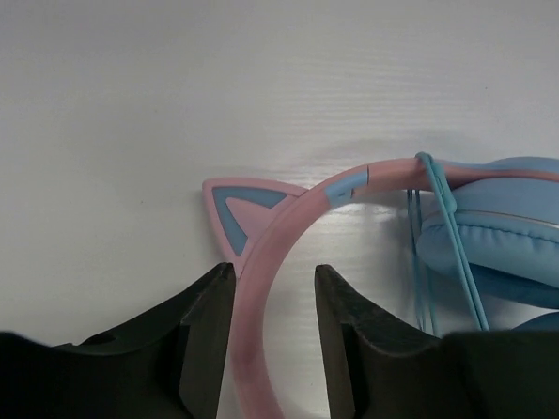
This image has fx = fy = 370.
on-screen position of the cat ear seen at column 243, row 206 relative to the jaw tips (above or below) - above
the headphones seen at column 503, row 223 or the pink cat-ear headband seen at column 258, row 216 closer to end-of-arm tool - the pink cat-ear headband
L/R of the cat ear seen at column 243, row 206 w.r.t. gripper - left
